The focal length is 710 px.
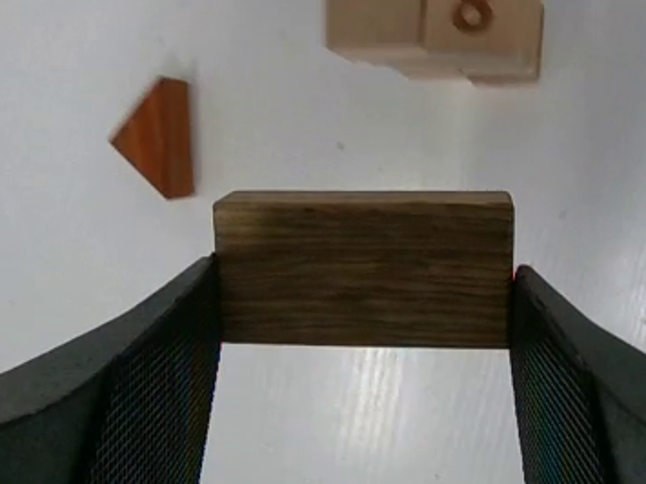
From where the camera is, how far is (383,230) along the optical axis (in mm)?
138

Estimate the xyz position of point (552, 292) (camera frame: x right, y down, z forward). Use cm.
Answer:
(3.9, 0.9, 11.9)

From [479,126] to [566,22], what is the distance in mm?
63

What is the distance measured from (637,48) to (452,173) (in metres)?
0.10

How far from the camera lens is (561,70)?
0.32 m

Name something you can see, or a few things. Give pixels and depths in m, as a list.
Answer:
- small reddish-brown triangular block (159,135): 0.348 m
- wood block tower (435,8): 0.204 m
- dark brown brick (363,268): 0.141 m

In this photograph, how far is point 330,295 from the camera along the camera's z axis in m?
0.14

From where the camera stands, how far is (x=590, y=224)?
1.071ft

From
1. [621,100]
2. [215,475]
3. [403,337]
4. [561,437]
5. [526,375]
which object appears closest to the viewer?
[561,437]

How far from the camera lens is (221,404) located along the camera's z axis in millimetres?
391

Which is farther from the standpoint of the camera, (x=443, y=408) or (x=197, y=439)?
(x=443, y=408)

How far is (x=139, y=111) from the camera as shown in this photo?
349 mm

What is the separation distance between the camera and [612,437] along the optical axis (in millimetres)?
74

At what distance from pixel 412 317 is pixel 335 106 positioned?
0.741 ft

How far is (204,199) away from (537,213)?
17.0 cm

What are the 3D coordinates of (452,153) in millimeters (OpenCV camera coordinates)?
(63, -43, 340)

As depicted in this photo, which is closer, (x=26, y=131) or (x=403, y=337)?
(x=403, y=337)

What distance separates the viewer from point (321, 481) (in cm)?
38.1
